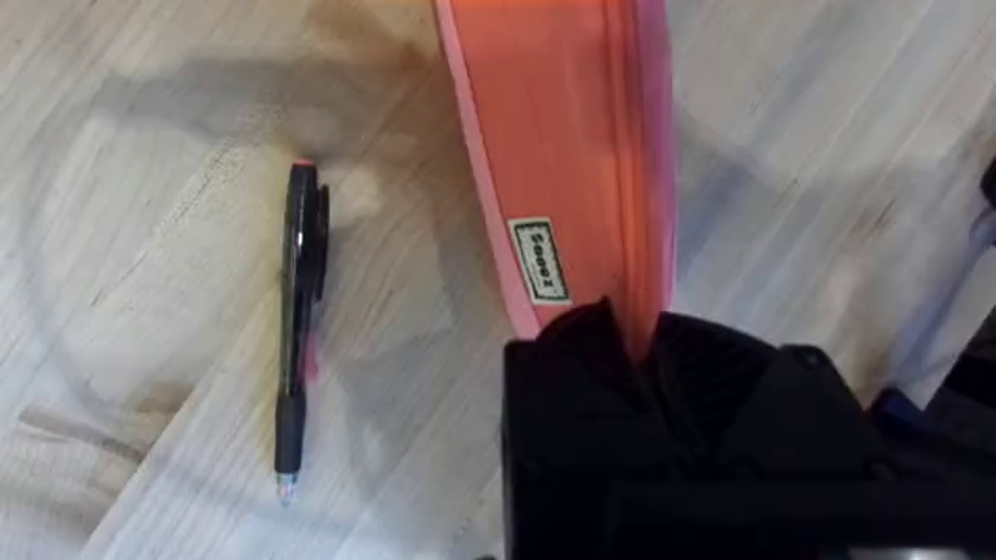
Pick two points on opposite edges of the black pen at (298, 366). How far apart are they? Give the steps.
Real size ≈ 13.6 cm
Edge pixels: (293, 486), (309, 163)
Apparent size = √((309 - 293)² + (486 - 163)²) = 323 px
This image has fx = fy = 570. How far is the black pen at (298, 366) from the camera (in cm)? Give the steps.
Distance = focal length × real size / apparent size = 570 × 13.6 / 323 = 24.0 cm
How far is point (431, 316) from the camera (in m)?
0.25
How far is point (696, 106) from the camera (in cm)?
27.6
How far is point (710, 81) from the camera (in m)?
0.28
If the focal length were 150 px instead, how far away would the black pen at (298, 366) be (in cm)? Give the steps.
Distance = focal length × real size / apparent size = 150 × 13.6 / 323 = 6.3 cm
